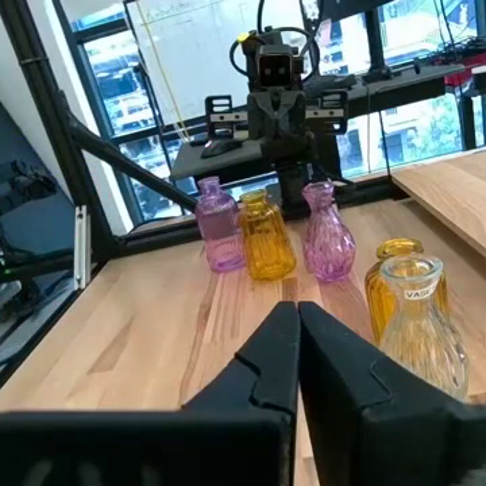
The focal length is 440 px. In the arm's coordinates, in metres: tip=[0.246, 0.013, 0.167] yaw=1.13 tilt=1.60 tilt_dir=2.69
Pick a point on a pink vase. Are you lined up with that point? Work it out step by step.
Pink vase: at (327, 242)
Spot straight below the gripper: below the picture
Gap right in the picture ~ 0.042 m
Gap up in the picture ~ 0.376 m
Picture right, in the arm's axes = (cos(yaw), sin(yaw)) = (cos(1.13), sin(1.13)) = (0.427, 0.904)
Picture up, in the arm's axes = (-sin(yaw), cos(yaw)) = (-0.904, 0.427)
Move = gap right * picture right + gap up * picture up = 0.042 * (0.427, 0.904) + 0.376 * (-0.904, 0.427) = (-0.322, 0.199) m
New position = tip + move = (0.246, 0.013) + (-0.322, 0.199) = (-0.076, 0.212) m
Distance to move = sqrt((-0.322)**2 + 0.199**2) = 0.379 m
Lined up (within 0.02 m)? 0.379 >= 0.02, so no
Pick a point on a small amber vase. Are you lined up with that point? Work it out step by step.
Small amber vase: at (270, 261)
Spot straight below the gripper: below the picture
Gap right in the picture ~ -0.028 m
Gap up in the picture ~ 0.414 m
Picture right, in the arm's axes = (cos(yaw), sin(yaw)) = (cos(1.13), sin(1.13)) = (0.427, 0.904)
Picture up, in the arm's axes = (-sin(yaw), cos(yaw)) = (-0.904, 0.427)
Move = gap right * picture right + gap up * picture up = -0.028 * (0.427, 0.904) + 0.414 * (-0.904, 0.427) = (-0.386, 0.151) m
New position = tip + move = (0.246, 0.013) + (-0.386, 0.151) = (-0.140, 0.164) m
Distance to move = sqrt((-0.386)**2 + 0.151**2) = 0.414 m
Lined up (within 0.02 m)? 0.414 >= 0.02, so no
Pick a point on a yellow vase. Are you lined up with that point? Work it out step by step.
Yellow vase: at (381, 299)
Spot straight below the gripper: below the picture
Gap right in the picture ~ 0.058 m
Gap up in the picture ~ 0.192 m
Picture right, in the arm's axes = (cos(yaw), sin(yaw)) = (cos(1.13), sin(1.13)) = (0.427, 0.904)
Picture up, in the arm's axes = (-sin(yaw), cos(yaw)) = (-0.904, 0.427)
Move = gap right * picture right + gap up * picture up = 0.058 * (0.427, 0.904) + 0.192 * (-0.904, 0.427) = (-0.149, 0.134) m
New position = tip + move = (0.246, 0.013) + (-0.149, 0.134) = (0.097, 0.147) m
Distance to move = sqrt((-0.149)**2 + 0.134**2) = 0.200 m
Lined up (within 0.02 m)? 0.200 >= 0.02, so no
